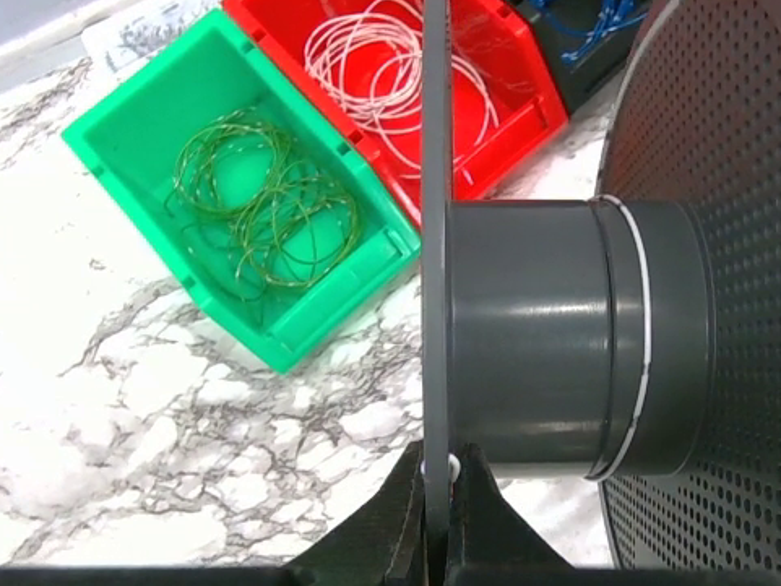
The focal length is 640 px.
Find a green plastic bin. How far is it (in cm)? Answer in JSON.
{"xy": [213, 75], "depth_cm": 39.6}
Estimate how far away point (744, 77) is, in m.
0.138
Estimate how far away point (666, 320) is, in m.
0.154
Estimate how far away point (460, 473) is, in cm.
12.2
